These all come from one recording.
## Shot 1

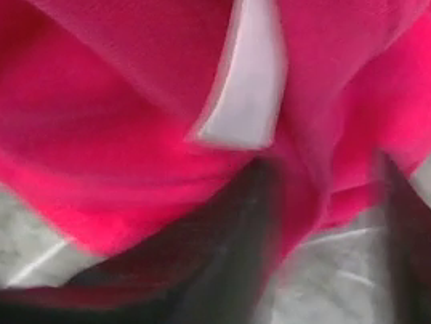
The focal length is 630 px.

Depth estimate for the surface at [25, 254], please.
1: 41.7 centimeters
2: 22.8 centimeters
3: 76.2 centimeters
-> 2: 22.8 centimeters
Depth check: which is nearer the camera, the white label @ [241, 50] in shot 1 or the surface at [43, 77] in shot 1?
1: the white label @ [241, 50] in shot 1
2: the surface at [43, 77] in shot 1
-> 1: the white label @ [241, 50] in shot 1
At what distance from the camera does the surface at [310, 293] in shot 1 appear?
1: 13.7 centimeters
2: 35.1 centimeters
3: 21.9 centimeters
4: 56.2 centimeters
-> 3: 21.9 centimeters
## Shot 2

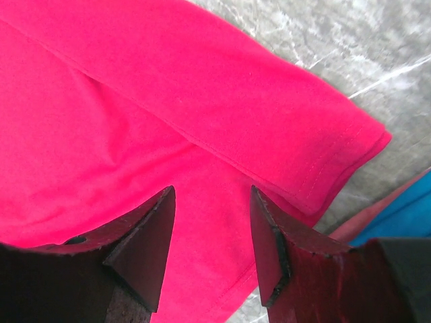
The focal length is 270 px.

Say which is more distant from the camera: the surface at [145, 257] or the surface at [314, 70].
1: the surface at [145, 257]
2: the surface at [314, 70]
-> 2: the surface at [314, 70]
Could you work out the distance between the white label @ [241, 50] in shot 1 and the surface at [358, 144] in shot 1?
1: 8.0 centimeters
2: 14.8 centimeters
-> 1: 8.0 centimeters
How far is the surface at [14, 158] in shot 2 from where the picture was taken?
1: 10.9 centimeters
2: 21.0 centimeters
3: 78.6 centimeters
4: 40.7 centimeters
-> 2: 21.0 centimeters
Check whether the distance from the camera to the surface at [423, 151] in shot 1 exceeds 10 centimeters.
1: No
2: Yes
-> 2: Yes
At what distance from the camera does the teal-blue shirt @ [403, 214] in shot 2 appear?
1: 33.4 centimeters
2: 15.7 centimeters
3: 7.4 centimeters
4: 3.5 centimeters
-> 2: 15.7 centimeters
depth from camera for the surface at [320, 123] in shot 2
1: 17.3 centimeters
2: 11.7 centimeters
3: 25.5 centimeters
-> 1: 17.3 centimeters
